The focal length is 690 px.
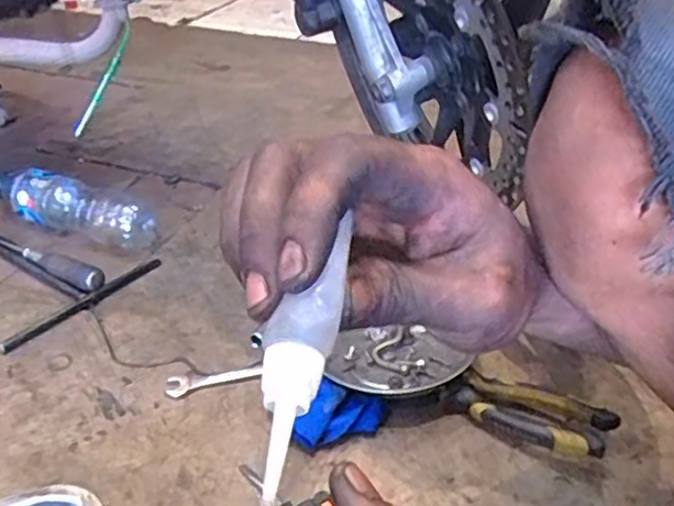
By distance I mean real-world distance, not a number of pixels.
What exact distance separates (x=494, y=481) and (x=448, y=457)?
39 millimetres

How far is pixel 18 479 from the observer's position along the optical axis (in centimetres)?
51.8

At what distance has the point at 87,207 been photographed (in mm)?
782

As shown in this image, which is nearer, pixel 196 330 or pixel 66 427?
pixel 66 427

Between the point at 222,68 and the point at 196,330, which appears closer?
the point at 196,330

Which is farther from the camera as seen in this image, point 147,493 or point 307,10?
point 307,10

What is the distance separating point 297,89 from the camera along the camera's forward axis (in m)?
1.28

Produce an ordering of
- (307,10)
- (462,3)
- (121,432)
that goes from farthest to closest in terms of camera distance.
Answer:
(307,10), (121,432), (462,3)

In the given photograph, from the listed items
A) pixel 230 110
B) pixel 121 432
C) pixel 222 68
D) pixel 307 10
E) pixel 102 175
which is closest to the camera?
pixel 121 432

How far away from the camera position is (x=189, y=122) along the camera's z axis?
1141 millimetres

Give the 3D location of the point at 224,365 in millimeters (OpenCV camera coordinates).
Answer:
(-103, 103, 630)

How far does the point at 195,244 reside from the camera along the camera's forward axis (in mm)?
807

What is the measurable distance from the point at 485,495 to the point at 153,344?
1.073ft

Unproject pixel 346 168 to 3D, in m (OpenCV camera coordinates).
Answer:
(0.003, -0.023, 0.192)

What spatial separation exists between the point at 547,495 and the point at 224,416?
0.859 feet

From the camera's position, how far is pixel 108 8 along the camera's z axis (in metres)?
0.73

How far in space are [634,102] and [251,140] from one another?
0.96m

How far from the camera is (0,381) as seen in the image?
1.994ft

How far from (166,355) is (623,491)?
401 mm

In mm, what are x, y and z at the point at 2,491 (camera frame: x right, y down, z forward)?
(-250, 178, 508)

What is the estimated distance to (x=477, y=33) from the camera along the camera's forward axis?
1.631 ft

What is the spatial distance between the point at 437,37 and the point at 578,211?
1.349ft

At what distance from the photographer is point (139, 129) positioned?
110.3 centimetres
